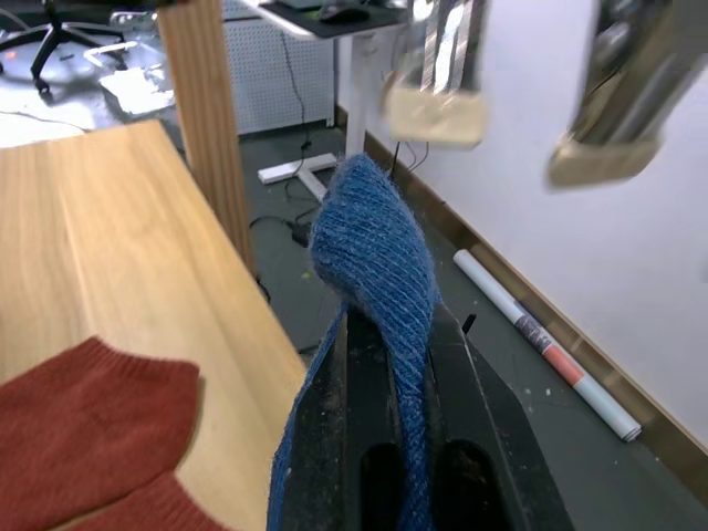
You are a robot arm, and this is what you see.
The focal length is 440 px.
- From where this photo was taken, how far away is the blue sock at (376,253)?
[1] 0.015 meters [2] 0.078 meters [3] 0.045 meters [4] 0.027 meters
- 2
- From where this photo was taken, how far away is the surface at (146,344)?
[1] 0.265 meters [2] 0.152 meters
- 1
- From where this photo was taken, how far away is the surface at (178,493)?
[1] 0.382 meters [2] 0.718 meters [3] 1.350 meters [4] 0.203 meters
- 4
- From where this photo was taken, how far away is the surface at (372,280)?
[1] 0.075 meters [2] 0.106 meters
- 1
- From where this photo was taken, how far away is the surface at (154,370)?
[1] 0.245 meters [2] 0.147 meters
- 1
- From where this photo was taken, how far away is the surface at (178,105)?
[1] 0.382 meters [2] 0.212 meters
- 1
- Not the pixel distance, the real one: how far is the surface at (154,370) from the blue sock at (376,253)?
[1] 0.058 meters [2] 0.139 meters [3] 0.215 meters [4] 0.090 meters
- 3
